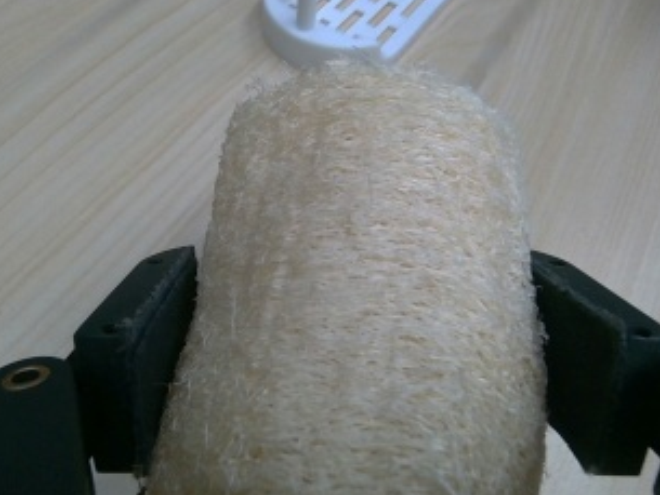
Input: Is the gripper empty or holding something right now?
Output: holding something
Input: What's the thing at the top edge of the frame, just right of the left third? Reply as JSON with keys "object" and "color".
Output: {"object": "slotted plastic rack", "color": "white"}
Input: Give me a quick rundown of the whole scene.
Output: A beige, fibrous loofah sponge fills the middle of the view, between two dark gripper fingers. Behind it, part of a white slotted plastic piece shows at the top edge. Everything is over a light wood-grain surface.
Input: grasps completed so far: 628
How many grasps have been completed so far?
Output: 628 grasps have been completed so far.
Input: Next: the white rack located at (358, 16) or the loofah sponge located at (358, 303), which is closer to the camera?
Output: loofah sponge
